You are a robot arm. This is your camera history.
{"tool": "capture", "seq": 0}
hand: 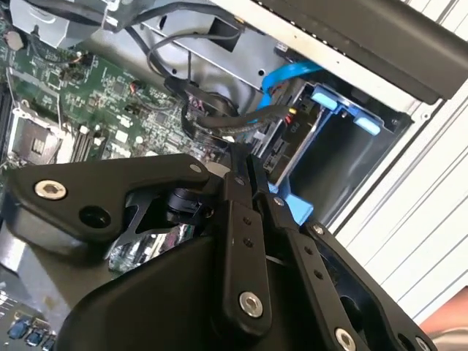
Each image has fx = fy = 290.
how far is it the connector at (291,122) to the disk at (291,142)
1.7 centimeters
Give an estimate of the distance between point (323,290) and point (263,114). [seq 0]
12.3 centimeters
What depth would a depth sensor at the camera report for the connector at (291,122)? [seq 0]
19.1 centimeters
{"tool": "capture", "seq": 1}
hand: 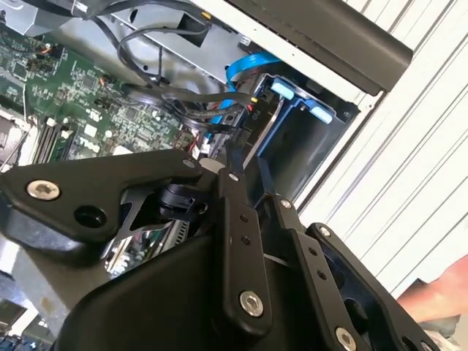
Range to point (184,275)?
7.3 centimeters
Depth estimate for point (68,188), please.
7.4 centimeters
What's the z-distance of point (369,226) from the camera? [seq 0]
38.3 centimeters
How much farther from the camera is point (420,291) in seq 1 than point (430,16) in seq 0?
25.7 centimeters
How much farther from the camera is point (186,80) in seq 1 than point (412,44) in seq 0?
18.4 centimeters
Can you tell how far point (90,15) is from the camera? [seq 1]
19.9 centimeters
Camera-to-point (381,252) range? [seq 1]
41.7 centimeters
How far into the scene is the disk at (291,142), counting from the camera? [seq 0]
20.1 centimeters
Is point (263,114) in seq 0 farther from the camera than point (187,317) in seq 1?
yes
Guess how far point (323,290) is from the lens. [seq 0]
7.8 centimeters
